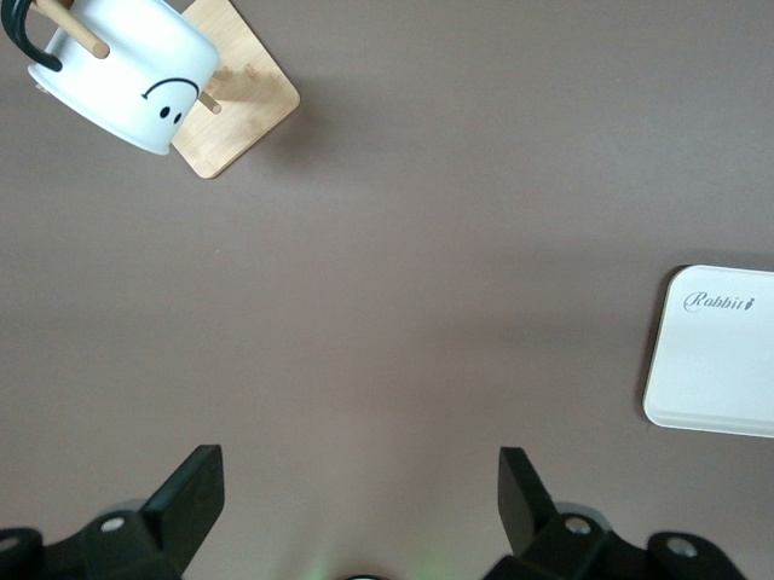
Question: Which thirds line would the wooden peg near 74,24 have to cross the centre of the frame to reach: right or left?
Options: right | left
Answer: right

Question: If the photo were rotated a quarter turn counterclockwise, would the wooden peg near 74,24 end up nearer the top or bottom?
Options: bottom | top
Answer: bottom

